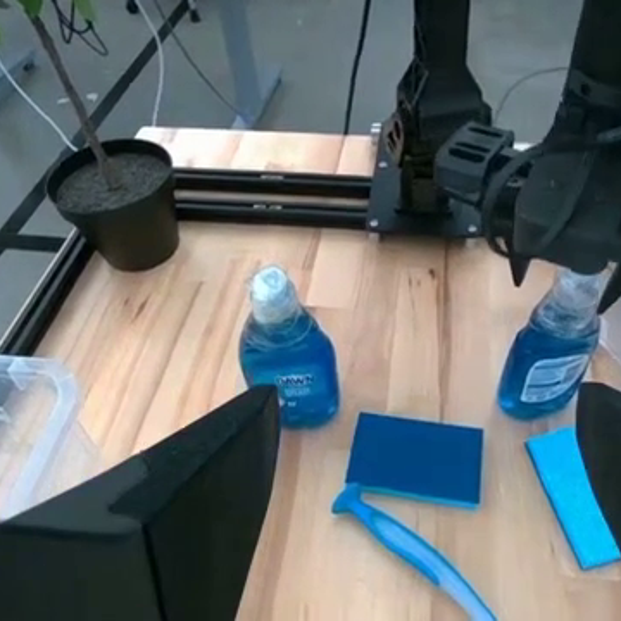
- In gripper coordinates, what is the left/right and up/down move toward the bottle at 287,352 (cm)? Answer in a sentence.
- In the gripper's own frame, pointing the fingers straight at the bottle at 287,352 calls for a shift of 7.8 centimeters left and 10.4 centimeters down.
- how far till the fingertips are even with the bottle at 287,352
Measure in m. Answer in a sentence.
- The approach depth from the fingertips to the bottle at 287,352 is about 0.266 meters.
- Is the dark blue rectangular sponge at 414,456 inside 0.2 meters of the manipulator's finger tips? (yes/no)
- no
